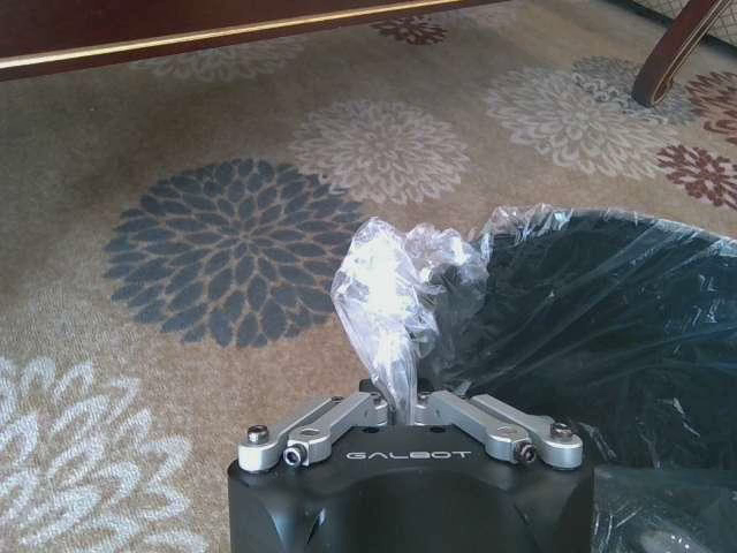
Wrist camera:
Question: From the camera, how far is the spot at (199,256)? Tell me briefly.
Answer: Somewhere near 24.9 inches.

Question: Estimate the distance from the camera to the spot at (488,47). Tell me briefly.
Answer: 47.2 inches from the camera.

Question: Judge whether the spot at (197,327) lies more than 30 inches away from the camera.
Answer: no

Question: how far away is the spot at (537,24) from the camera in this shot
Tell me briefly.
Answer: 52.9 inches.

Question: What's the additional depth of the spot at (242,240) compared with the spot at (699,267)? Tell me briefly.
Answer: by 17.2 inches

Question: Estimate the camera's range to the spot at (515,273). Tell me briefly.
Answer: The camera is 9.0 inches from the spot at (515,273).

